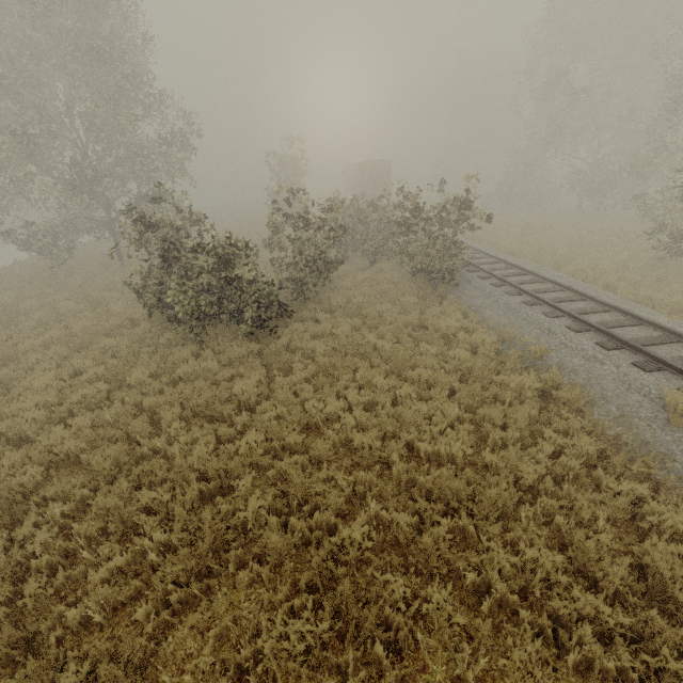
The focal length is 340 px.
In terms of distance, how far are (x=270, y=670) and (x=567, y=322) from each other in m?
10.4

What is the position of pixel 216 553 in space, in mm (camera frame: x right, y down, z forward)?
(-1842, 3111, 5016)

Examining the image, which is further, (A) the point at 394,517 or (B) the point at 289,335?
(B) the point at 289,335

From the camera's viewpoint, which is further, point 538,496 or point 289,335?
point 289,335

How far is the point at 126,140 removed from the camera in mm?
17844

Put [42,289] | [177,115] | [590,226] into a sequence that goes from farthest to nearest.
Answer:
[590,226]
[177,115]
[42,289]

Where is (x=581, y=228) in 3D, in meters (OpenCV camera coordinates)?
(17.05, -8.01, 24.30)

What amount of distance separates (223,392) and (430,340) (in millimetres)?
5756

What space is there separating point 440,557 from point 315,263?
10235 mm

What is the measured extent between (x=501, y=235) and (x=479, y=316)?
14.7m

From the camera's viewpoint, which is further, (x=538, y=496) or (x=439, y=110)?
(x=439, y=110)

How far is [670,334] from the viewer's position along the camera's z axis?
8742 millimetres

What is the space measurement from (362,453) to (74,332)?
38.5ft

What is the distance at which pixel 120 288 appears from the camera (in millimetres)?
17000

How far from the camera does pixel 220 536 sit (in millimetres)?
5090

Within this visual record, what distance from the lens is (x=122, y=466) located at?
21.1 ft

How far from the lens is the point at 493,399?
735 centimetres

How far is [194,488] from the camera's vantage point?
5.68 metres

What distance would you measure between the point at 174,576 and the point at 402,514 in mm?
3204

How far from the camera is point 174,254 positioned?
1034cm

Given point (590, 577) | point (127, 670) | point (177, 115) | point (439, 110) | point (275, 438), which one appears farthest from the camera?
point (439, 110)

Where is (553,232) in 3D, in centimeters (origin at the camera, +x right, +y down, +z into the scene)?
(1410, -728, 2273)
